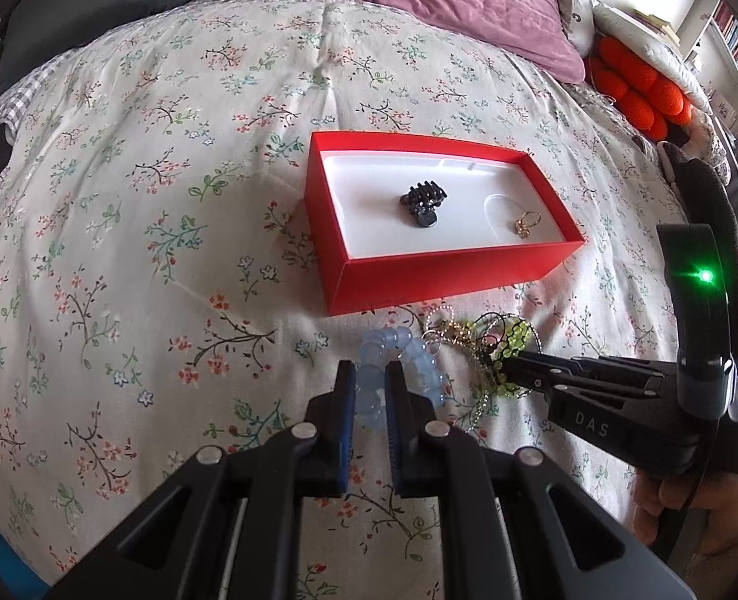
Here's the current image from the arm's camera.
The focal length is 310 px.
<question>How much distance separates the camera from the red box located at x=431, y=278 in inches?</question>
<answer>Estimated at 6.4 inches.</answer>
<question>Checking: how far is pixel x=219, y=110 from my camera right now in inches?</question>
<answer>8.4 inches, roughly.</answer>
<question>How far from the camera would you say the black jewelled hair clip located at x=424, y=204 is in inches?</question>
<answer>It's roughly 6.4 inches from the lens.</answer>
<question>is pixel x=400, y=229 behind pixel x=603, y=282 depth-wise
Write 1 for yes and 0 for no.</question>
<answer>0</answer>
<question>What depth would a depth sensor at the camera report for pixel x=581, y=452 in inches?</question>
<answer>Pixel x=581, y=452 sits about 6.6 inches away.</answer>
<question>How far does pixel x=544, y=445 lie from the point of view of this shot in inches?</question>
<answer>The camera is 6.7 inches from pixel x=544, y=445.</answer>
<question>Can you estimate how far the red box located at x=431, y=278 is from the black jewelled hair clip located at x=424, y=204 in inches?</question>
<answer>roughly 1.6 inches</answer>
